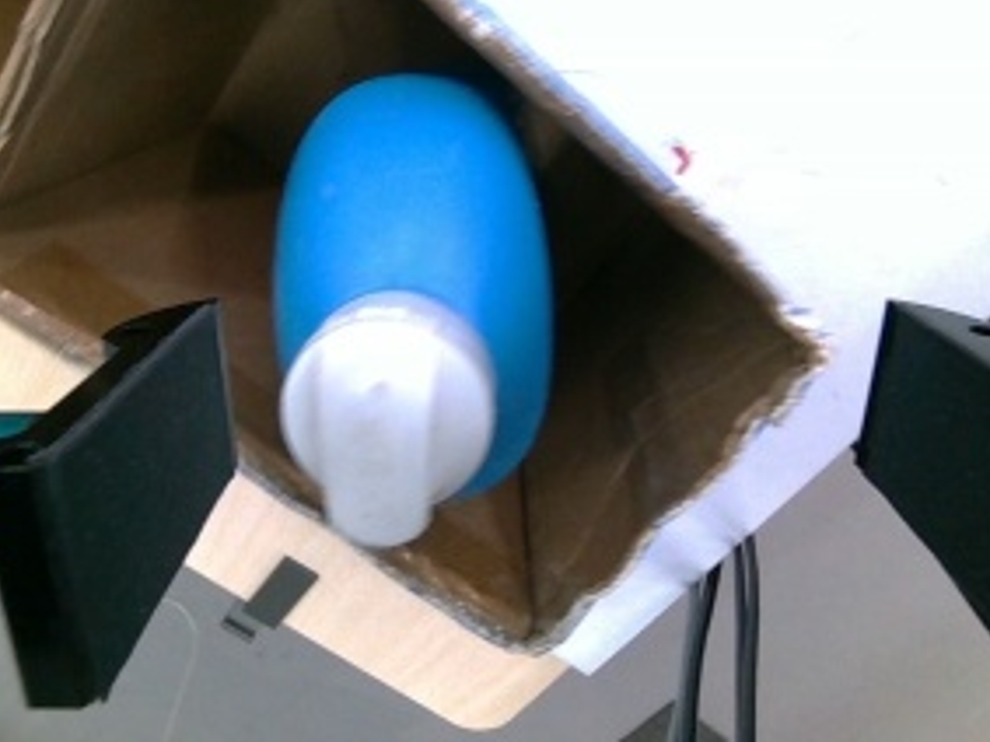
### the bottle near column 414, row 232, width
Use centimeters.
Around 5.2 cm across.

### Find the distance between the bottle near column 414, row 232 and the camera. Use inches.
Close to 5.2 in.

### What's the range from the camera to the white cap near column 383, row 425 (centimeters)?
About 10.9 cm.

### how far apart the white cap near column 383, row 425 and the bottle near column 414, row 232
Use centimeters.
Straight line: 3.7 cm.

